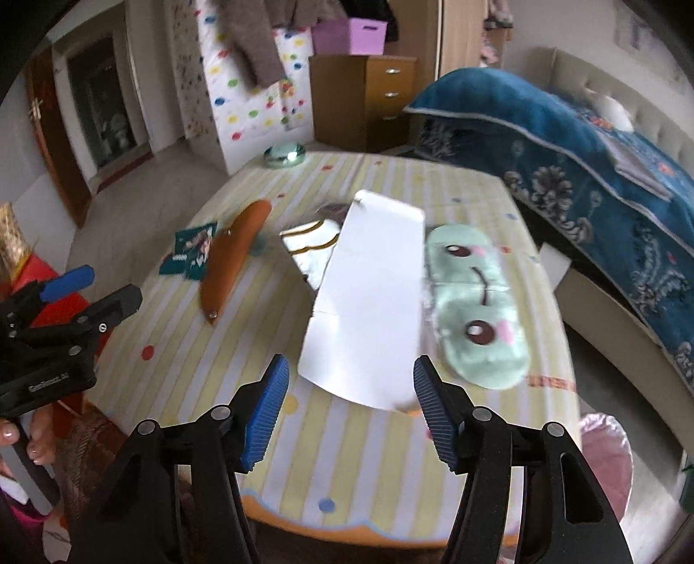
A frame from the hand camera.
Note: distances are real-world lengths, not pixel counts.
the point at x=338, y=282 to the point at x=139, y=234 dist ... 1.440 metres.
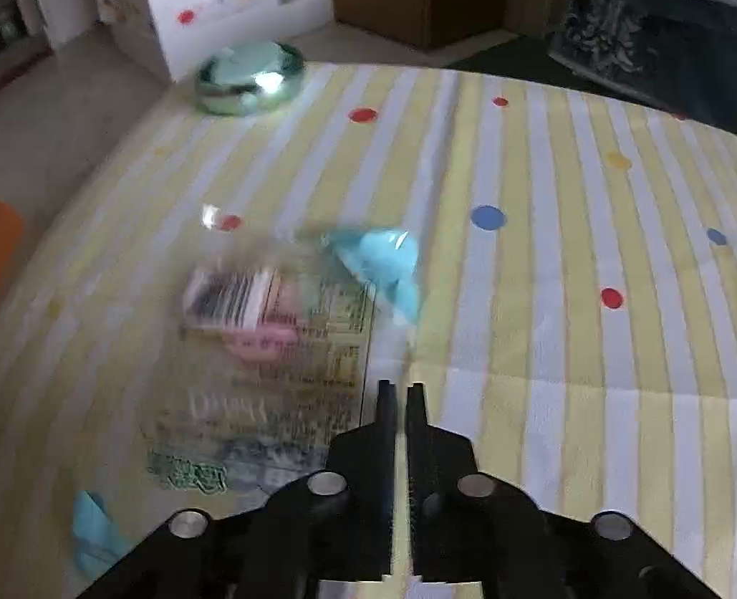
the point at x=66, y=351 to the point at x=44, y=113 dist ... 1.824 metres.
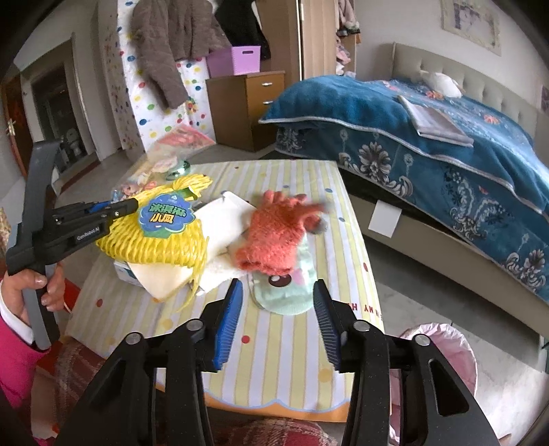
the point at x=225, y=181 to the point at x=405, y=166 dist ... 0.428 metres.
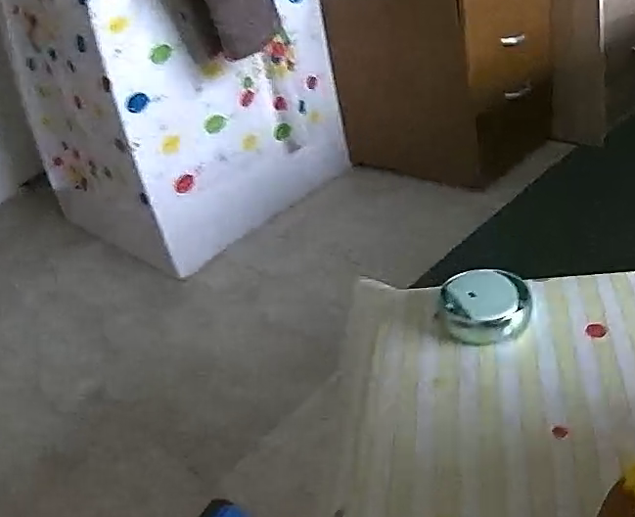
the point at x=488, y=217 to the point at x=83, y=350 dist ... 1.018 metres.
